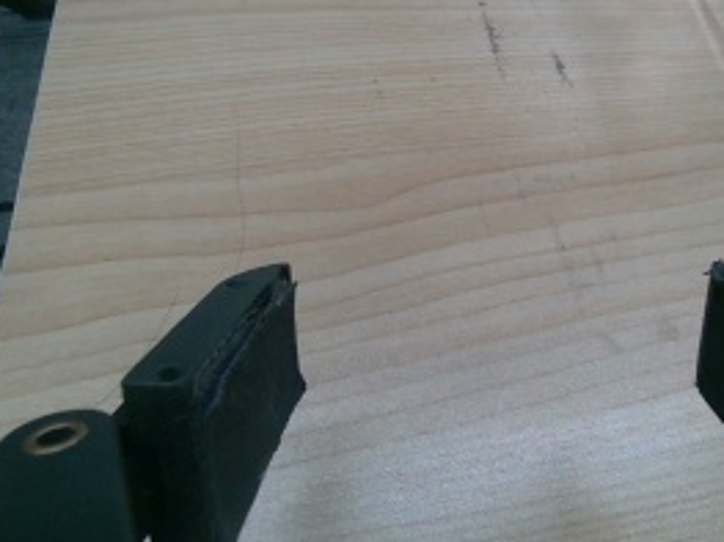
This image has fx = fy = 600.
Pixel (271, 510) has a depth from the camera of 12.8 cm.
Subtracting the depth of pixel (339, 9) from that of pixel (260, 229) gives -4.5 cm.
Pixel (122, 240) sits 16.4 cm from the camera.
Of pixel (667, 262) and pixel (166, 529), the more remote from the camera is pixel (667, 262).
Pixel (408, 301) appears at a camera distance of 15.2 cm.
